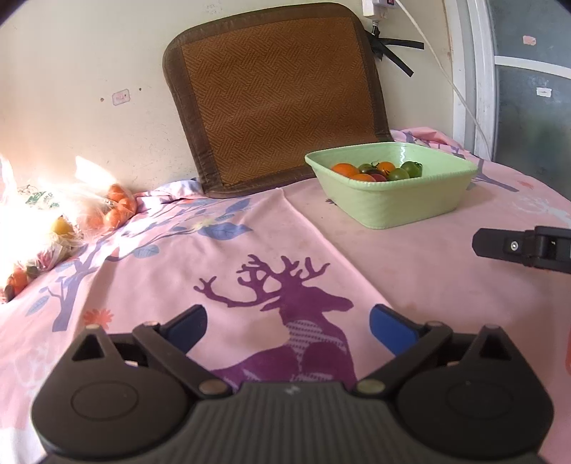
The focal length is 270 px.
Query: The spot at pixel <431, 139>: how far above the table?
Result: 1.9 centimeters
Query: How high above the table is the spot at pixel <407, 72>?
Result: 17.6 centimeters
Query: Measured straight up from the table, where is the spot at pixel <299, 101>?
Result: 11.6 centimeters
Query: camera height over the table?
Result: 13.1 centimeters
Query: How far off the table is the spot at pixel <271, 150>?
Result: 3.3 centimeters
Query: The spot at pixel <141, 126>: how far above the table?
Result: 13.6 centimeters
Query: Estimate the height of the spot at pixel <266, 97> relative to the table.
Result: 13.3 centimeters
